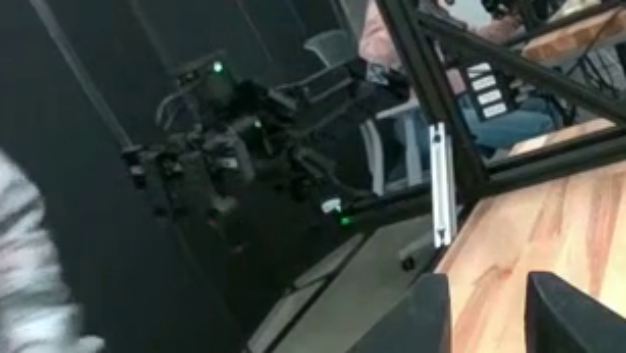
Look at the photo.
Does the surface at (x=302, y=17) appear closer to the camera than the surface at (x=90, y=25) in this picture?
No
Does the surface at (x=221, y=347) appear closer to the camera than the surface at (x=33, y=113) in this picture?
No
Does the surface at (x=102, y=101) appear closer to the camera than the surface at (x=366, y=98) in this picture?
No
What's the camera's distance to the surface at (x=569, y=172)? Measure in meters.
0.73
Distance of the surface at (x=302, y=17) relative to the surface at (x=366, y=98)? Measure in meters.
2.83
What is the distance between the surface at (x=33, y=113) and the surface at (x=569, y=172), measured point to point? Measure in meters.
2.20
